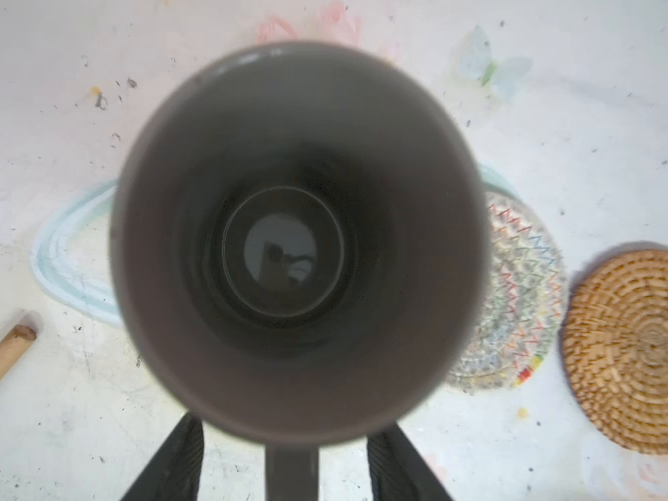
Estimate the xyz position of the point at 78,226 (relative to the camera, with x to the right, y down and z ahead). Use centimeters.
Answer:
(-14.0, -1.2, 16.6)

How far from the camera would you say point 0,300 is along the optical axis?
0.158 meters

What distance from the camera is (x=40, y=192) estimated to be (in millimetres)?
163

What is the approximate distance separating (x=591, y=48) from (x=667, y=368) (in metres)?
0.181

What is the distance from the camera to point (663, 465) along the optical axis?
0.227 m

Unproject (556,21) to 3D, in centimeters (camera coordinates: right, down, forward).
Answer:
(13.3, -13.1, 22.3)

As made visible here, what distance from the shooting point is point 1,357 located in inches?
5.88

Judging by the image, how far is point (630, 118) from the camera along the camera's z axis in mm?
230

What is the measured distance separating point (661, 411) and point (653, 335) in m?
0.039

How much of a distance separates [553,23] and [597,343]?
0.586 feet

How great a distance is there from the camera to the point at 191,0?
0.594 feet

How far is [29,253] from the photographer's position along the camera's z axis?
0.529 ft

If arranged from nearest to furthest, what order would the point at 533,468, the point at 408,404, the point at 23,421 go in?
the point at 408,404
the point at 23,421
the point at 533,468

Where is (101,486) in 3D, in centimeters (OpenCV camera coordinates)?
(-12.4, 11.8, 16.6)

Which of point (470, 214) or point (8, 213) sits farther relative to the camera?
point (8, 213)

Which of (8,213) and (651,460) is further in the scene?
(651,460)

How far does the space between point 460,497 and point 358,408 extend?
0.561 ft

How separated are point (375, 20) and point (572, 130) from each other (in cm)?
13.3

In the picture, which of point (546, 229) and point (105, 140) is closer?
point (105, 140)

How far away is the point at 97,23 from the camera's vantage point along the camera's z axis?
6.72 inches

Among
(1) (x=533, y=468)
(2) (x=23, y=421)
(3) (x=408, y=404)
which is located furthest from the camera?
(1) (x=533, y=468)

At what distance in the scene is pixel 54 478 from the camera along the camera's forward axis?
0.531ft

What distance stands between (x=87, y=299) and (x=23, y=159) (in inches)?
3.15
